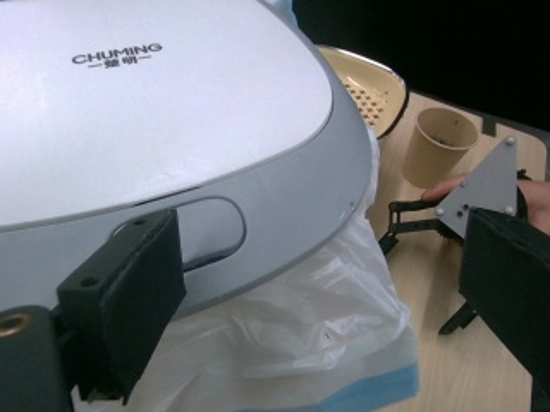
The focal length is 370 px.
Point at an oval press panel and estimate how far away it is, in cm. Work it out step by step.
Location: (207, 234)
Endpoints: (208, 199), (215, 260)
Apparent span = √((215 − 208)² + (260 − 199)²) = 61 px
Actual span ≈ 2.1 cm
Distance from the camera = focal length × actual span ÷ apparent span = 370 × 2.1 ÷ 61 = 12.7 cm
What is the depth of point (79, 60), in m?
0.165
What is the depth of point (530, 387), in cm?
34.2
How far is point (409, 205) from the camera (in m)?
0.382
